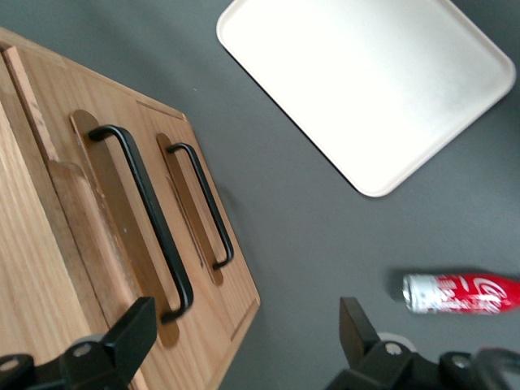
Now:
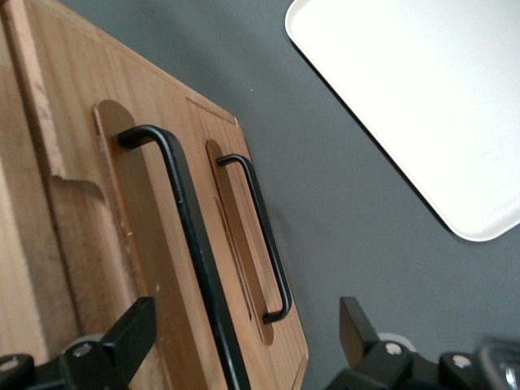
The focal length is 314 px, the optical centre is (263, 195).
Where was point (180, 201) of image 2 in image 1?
[136, 177]
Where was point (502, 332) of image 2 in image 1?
[399, 263]
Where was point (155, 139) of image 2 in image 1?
[114, 134]
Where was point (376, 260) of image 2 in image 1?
[305, 220]
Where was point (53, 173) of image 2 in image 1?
[50, 158]
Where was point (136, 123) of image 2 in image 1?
[99, 124]
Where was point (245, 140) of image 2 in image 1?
[193, 132]
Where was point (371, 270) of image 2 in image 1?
[302, 228]
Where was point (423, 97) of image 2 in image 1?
[329, 88]
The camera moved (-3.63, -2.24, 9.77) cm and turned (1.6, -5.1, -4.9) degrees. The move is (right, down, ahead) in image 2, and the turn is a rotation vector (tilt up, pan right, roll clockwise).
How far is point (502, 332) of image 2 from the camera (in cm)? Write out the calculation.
In image 1: (399, 263)
Lens distortion: small
With the camera's turn undone = (399, 263) rotated by (-1.6, 5.1, 4.9) degrees = (428, 289)
Disparity in x = 428 - 502 = -74 px
Pixels from centre = 428 - 263 = 165 px
Depth = (focal length * move right - pixels from centre * move ahead) / disparity = (314 * (-3.63) - 165 * 9.77) / (-74) = (-1139.82 - 1612.05) / (-74) = -2751.87 / (-74) = 37.2 cm
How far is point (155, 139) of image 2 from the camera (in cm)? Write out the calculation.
In image 1: (114, 134)
Lens distortion: small
With the camera's turn undone = (114, 134) rotated by (-1.6, 5.1, 4.9) degrees = (153, 134)
Disparity in y = 134 - 139 = -5 px, too small to triangulate
Depth ~ 17.5 cm
